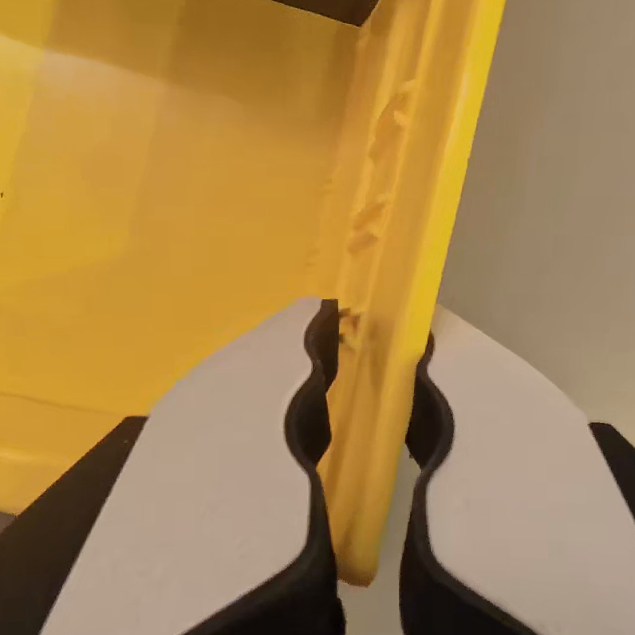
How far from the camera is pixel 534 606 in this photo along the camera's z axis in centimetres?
6.4

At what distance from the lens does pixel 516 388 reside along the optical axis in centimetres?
9.7

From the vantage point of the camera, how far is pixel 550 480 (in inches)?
3.14

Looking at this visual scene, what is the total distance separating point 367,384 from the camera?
4.70 inches

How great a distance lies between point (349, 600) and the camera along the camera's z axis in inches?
7.98
